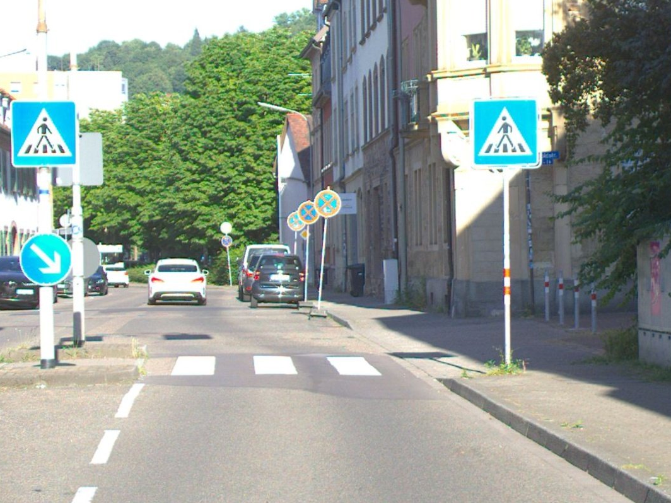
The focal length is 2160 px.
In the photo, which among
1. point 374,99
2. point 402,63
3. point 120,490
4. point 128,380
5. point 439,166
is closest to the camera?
point 120,490

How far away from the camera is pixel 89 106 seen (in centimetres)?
2483

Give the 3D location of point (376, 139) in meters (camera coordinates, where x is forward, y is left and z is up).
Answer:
(73.02, -1.37, 3.75)

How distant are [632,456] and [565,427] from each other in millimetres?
2539

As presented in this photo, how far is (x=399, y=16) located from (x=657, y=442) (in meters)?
46.5

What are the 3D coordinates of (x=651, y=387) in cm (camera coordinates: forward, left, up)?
(2173, -318, -137)

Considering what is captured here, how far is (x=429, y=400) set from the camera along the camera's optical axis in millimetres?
21863

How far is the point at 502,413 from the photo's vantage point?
20.2m

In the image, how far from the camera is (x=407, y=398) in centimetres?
2221

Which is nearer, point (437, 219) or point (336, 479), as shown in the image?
point (336, 479)

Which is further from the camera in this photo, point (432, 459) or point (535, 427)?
point (535, 427)

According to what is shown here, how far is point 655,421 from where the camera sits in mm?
17640

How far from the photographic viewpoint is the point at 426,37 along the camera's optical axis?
5534 centimetres

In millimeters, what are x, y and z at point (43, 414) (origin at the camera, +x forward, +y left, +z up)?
(19920, 2691, -1493)

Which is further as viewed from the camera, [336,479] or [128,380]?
[128,380]

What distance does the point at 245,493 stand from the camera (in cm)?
1343

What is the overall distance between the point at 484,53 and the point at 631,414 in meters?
25.3

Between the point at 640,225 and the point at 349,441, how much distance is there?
28.1ft

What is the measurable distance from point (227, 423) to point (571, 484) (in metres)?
5.57

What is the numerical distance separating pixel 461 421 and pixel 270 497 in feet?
20.4

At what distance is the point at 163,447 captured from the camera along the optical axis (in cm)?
1652

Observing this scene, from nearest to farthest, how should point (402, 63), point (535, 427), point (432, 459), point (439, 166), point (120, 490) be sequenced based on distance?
1. point (120, 490)
2. point (432, 459)
3. point (535, 427)
4. point (439, 166)
5. point (402, 63)

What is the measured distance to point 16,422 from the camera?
19233mm
